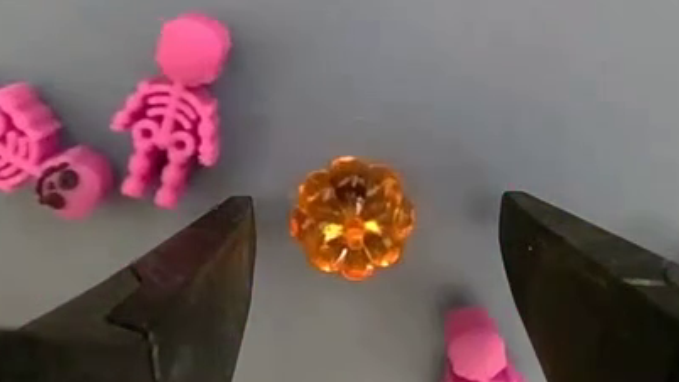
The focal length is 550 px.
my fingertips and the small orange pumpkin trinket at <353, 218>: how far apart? 0.010 m.
